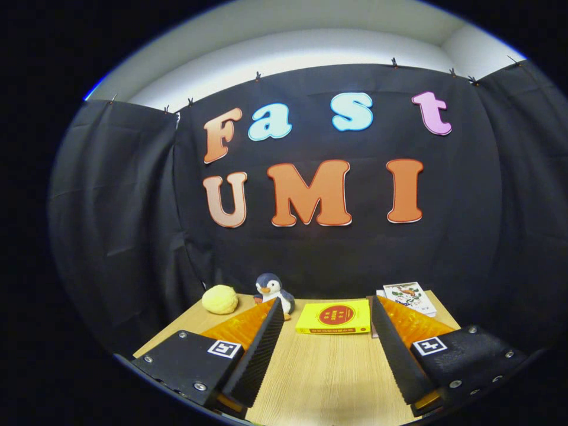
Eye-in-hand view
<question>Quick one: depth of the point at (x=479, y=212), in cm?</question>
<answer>From the viewpoint of this photo, the point at (x=479, y=212) is 55.0 cm away.</answer>
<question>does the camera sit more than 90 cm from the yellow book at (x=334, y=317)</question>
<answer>no</answer>
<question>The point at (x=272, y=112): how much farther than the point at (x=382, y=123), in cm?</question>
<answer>The depth of the point at (x=272, y=112) exceeds that of the point at (x=382, y=123) by 21.1 cm.</answer>
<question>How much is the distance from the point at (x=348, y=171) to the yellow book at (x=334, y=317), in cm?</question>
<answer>Measured point to point, the point at (x=348, y=171) and the yellow book at (x=334, y=317) are 67.9 cm apart.</answer>
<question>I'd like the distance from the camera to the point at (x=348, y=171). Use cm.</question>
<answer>From the viewpoint of this photo, the point at (x=348, y=171) is 78.9 cm away.</answer>
